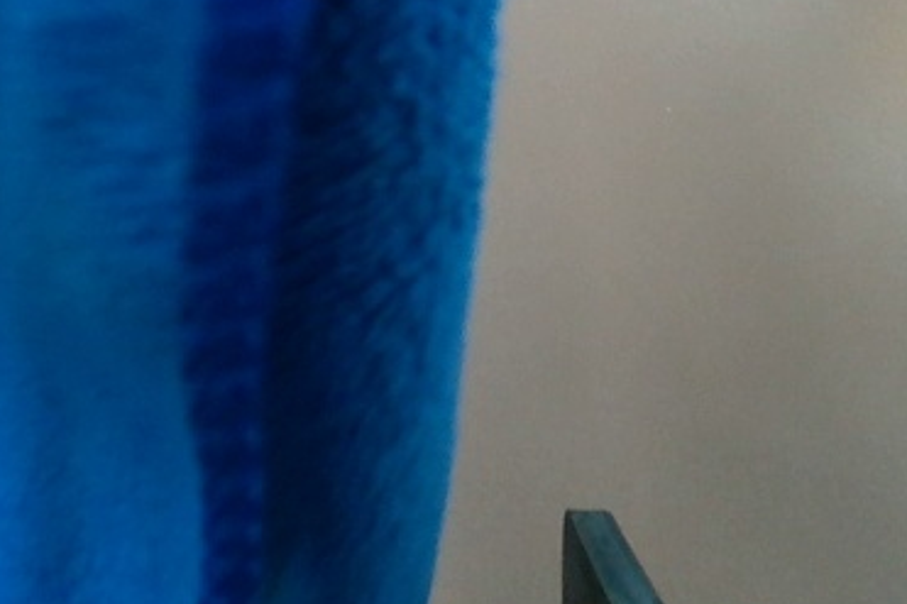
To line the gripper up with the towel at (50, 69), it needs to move 3 cm left.
